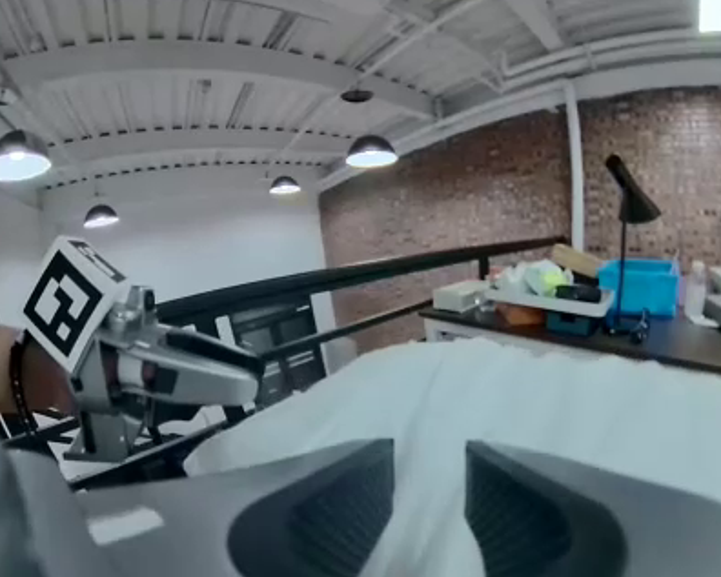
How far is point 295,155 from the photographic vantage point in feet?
18.331

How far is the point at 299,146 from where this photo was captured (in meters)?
4.425

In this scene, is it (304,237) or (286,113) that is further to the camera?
(304,237)

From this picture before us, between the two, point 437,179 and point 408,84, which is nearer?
point 408,84

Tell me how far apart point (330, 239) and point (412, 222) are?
2.841m

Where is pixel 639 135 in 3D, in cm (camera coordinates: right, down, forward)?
(236.1, -147.0, 147.7)

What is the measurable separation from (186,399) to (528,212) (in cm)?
325.0

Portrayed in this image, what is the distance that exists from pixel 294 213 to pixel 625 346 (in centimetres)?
652.0

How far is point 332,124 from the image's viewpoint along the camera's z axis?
418.3 cm

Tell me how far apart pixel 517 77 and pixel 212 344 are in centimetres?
325.7

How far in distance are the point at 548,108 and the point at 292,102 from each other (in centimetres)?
311.0

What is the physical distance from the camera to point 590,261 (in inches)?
33.60

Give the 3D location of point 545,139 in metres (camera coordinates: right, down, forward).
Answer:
(1.842, -1.636, 2.276)

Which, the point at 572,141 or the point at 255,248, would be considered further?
the point at 255,248

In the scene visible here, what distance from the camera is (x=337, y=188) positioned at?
233.74 inches

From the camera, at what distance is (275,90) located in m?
2.976

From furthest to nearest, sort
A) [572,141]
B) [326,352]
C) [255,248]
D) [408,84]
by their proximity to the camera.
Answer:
[326,352]
[255,248]
[408,84]
[572,141]

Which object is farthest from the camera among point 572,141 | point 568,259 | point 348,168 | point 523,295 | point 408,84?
point 348,168

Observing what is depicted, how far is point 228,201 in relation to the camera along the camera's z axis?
5.481 m

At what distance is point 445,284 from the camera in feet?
12.589

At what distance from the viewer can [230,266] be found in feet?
18.610

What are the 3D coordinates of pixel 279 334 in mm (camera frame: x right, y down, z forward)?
(-1980, 1074, 6679)

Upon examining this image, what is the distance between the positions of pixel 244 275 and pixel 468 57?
5445mm
